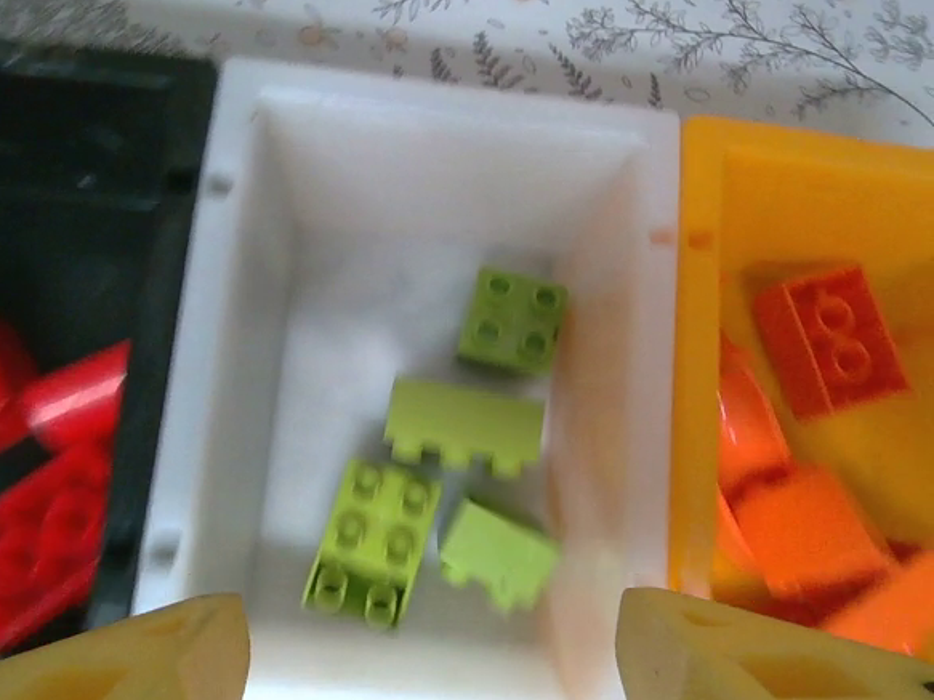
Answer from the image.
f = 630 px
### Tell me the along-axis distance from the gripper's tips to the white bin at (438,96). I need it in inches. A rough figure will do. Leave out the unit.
4

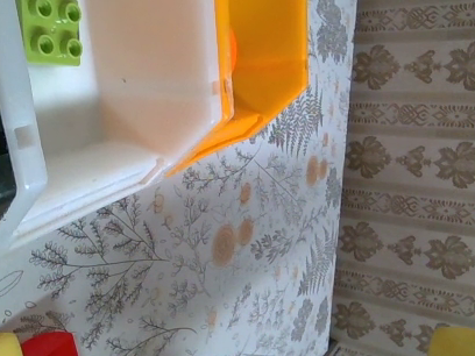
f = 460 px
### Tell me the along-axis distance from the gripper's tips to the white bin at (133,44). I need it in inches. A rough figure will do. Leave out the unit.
7

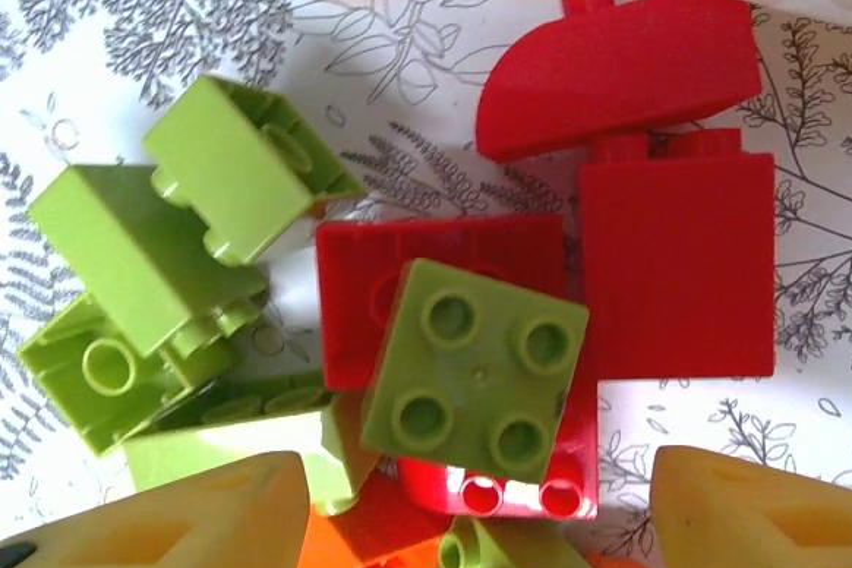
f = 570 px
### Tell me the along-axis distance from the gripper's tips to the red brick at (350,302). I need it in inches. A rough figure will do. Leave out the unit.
1

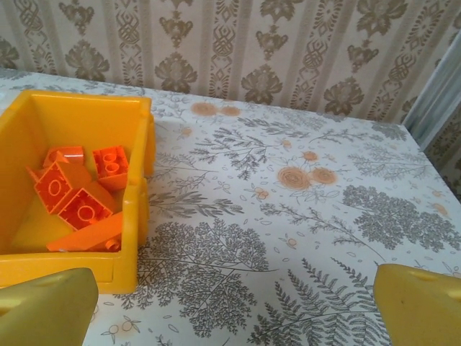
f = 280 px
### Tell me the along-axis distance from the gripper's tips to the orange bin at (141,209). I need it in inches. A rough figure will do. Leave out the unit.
4

